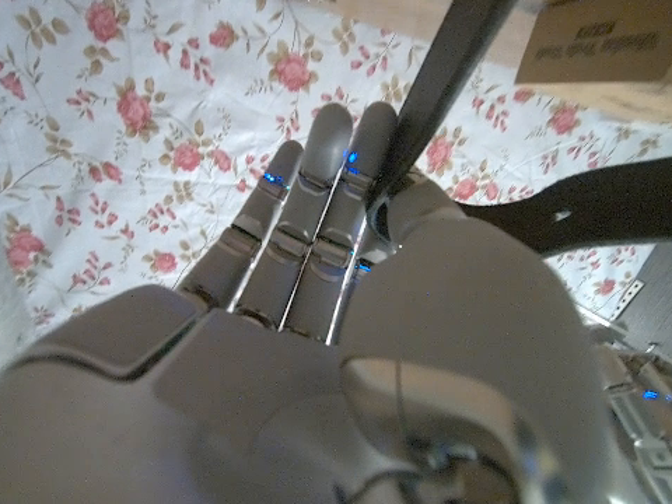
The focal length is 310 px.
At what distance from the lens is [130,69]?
1.680 feet

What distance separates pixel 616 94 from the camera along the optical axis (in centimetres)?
30.9

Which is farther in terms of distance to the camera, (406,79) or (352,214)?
(406,79)

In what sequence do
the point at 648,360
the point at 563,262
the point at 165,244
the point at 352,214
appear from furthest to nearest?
the point at 563,262 > the point at 165,244 > the point at 648,360 > the point at 352,214

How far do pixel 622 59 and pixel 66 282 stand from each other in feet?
2.995

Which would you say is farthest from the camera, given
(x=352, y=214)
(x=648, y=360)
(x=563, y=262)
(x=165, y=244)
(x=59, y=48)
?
(x=563, y=262)

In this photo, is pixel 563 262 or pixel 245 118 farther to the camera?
pixel 563 262

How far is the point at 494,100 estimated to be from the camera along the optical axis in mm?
667

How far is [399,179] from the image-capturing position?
0.109 meters

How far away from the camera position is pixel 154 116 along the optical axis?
0.547m

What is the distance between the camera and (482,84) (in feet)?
2.129

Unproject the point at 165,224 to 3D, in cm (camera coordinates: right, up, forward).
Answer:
(-35.7, 5.2, 62.9)

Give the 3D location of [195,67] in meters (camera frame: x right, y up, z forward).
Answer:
(-0.244, 0.293, 0.531)

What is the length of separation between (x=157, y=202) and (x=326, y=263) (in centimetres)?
62.3

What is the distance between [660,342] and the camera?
1.659 m

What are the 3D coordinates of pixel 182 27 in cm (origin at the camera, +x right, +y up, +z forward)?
(-25.2, 33.9, 50.5)

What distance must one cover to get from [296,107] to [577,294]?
92.4 centimetres

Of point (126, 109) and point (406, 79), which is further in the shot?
point (406, 79)

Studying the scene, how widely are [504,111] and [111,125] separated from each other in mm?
767

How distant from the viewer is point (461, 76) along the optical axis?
8.2 centimetres

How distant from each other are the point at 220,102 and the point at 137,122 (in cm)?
15.2

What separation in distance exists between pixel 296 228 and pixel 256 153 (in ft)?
1.801

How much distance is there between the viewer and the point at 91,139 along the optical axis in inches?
21.25
